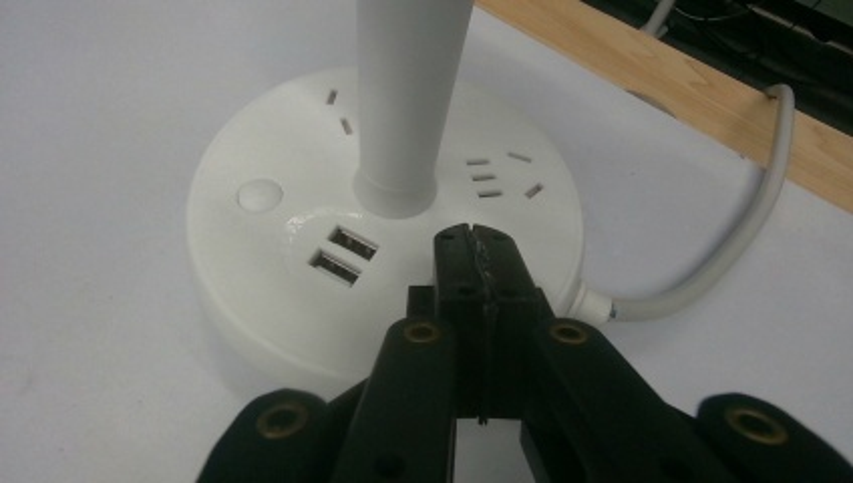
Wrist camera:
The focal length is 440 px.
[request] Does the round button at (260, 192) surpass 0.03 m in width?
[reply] no
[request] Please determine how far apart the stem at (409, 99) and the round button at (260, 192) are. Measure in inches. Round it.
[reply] approx. 2 in
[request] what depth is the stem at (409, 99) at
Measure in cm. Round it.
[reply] approx. 9 cm
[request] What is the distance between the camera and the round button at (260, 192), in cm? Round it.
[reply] approx. 12 cm
